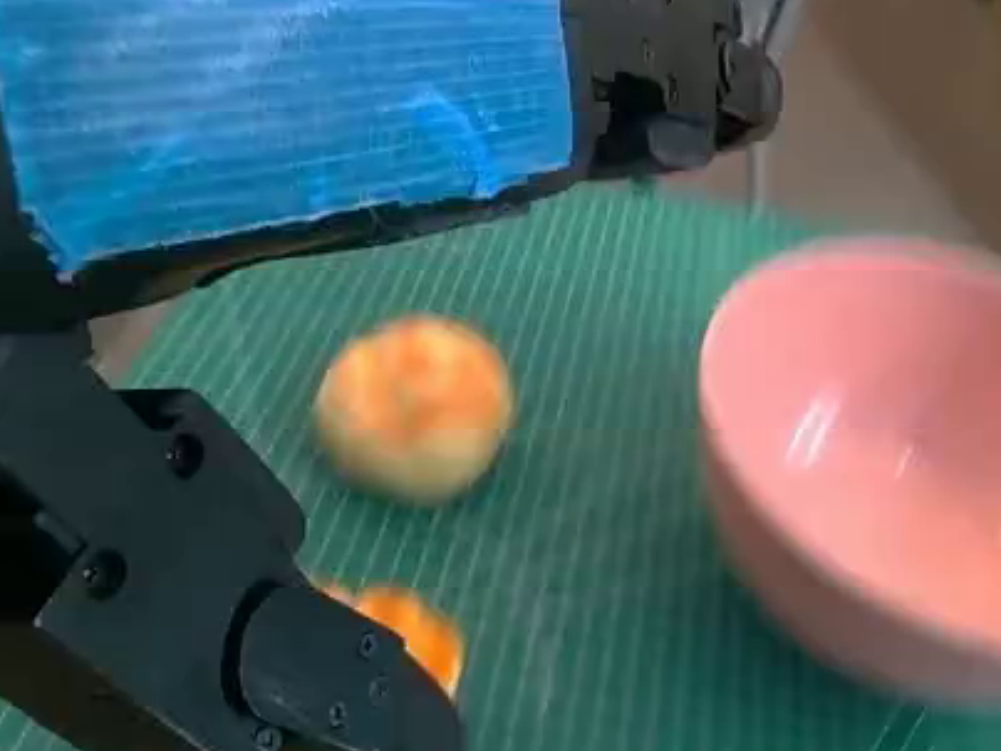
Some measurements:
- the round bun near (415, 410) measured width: 7.5 cm
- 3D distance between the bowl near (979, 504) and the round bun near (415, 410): 23.6 cm
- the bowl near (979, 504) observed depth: 40.4 cm
